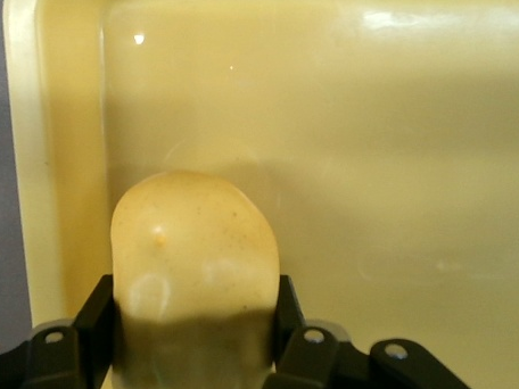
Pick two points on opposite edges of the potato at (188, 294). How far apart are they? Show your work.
Real size ~ 4.9 cm
Edges: (114, 294), (278, 294)
Size in the image = 278 - 114 = 164 px
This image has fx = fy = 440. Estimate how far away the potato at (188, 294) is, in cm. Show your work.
Depth = focal length * real size / size in the image = 440 * 4.9 / 164 = 13.1 cm
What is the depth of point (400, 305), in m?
0.191
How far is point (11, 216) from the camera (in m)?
0.201
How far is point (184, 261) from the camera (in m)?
0.123
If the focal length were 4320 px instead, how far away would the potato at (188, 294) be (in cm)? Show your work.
Depth = focal length * real size / size in the image = 4320 * 4.9 / 164 = 129.1 cm
